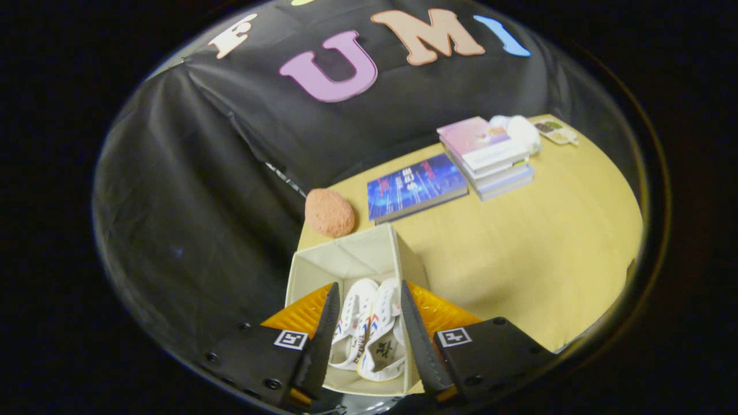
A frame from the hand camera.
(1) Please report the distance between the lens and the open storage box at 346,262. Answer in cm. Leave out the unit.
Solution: 33.4
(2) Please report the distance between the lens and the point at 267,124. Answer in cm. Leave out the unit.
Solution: 59.5
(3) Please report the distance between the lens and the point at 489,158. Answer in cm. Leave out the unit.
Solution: 34.6
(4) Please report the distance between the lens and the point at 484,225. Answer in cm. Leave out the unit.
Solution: 35.5
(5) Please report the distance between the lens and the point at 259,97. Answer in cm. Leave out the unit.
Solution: 49.8
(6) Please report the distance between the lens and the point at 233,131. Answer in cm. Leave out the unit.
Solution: 56.0
